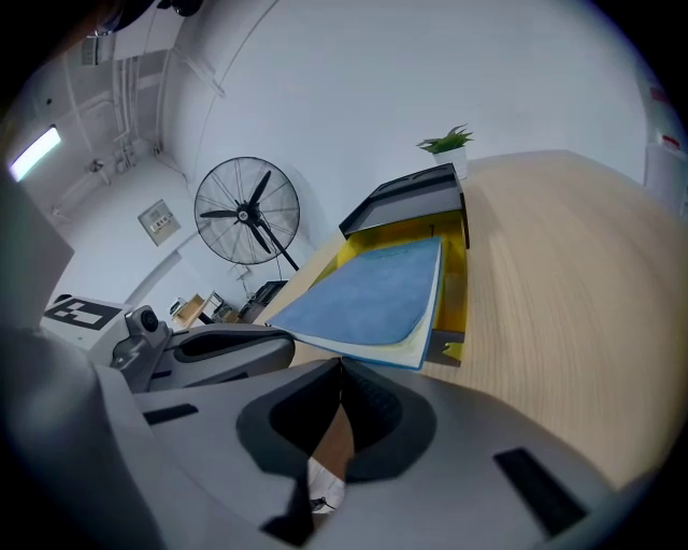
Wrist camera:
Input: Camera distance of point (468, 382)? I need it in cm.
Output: 9.6 centimeters.
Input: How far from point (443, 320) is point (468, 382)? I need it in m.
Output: 0.062 meters.
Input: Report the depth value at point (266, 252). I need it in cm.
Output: 116.9 centimeters.
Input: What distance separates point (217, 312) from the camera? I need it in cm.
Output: 204.2 centimeters.
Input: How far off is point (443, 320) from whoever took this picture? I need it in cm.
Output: 14.3 centimeters.
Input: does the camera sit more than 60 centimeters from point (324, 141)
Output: Yes.
